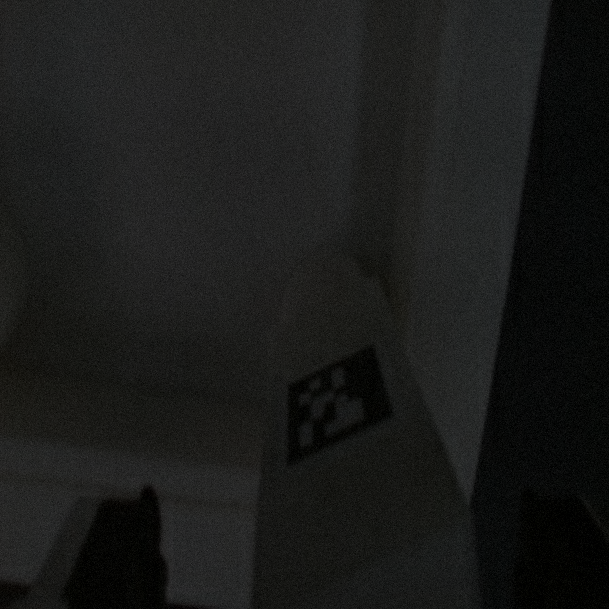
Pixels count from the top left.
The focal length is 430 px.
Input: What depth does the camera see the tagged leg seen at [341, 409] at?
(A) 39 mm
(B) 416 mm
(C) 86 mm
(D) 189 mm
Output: (C)
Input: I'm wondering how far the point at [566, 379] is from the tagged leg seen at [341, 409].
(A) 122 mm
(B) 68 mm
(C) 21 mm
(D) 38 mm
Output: (A)
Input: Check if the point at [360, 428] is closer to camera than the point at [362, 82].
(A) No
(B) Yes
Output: (B)
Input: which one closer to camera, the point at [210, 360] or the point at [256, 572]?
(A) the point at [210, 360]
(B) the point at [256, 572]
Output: (B)
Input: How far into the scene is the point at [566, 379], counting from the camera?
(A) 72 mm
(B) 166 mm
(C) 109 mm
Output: (B)
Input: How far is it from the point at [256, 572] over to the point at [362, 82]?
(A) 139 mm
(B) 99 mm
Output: (B)
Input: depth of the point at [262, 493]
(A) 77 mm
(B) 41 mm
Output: (A)
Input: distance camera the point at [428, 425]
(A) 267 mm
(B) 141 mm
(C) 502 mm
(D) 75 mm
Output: (D)
